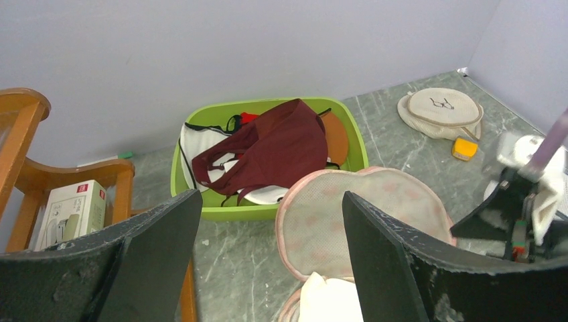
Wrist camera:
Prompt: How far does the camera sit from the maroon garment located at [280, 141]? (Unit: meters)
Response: 0.536 meters

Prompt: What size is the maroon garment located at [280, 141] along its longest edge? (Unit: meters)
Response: 0.243 meters

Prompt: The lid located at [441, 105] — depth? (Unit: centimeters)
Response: 68.3 centimeters

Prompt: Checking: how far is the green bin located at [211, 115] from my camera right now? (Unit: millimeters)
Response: 644 millimeters

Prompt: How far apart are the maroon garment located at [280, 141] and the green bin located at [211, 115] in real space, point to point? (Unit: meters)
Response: 0.200 meters

